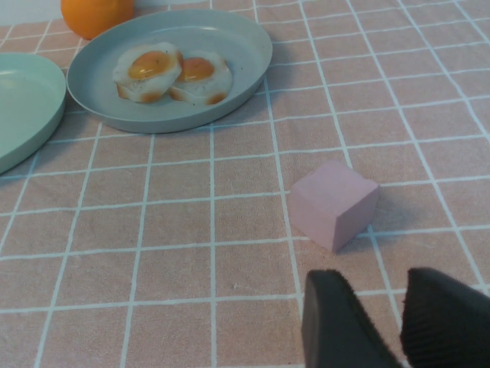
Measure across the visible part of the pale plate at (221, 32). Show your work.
Real span: about 18.4 cm
Opposite edges: (69, 91), (272, 51)
Apparent span = sqrt((272 - 69)^2 + (91 - 51)^2) = 207 px
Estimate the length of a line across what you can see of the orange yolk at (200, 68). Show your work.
Real span: about 2.9 cm
Opposite edges: (182, 70), (214, 67)
Apparent span = sqrt((214 - 182)^2 + (70 - 67)^2) = 32 px
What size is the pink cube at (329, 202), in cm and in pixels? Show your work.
Real span: about 5.0 cm
Opposite edges: (296, 182), (367, 225)
Apparent span = sqrt((367 - 296)^2 + (225 - 182)^2) = 83 px
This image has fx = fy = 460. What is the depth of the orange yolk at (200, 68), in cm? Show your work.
Distance from the camera = focal length * real span / apparent span = 460 * 2.9 / 32 = 41.7 cm
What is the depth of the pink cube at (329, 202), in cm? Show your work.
Distance from the camera = focal length * real span / apparent span = 460 * 5.0 / 83 = 27.7 cm
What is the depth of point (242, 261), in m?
0.277
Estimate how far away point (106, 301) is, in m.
0.272
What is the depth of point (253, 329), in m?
0.246
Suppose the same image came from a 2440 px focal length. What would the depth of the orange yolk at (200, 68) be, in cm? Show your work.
Distance from the camera = focal length * real span / apparent span = 2440 * 2.9 / 32 = 221.1 cm
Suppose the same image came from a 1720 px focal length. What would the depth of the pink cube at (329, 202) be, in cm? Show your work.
Distance from the camera = focal length * real span / apparent span = 1720 * 5.0 / 83 = 103.6 cm
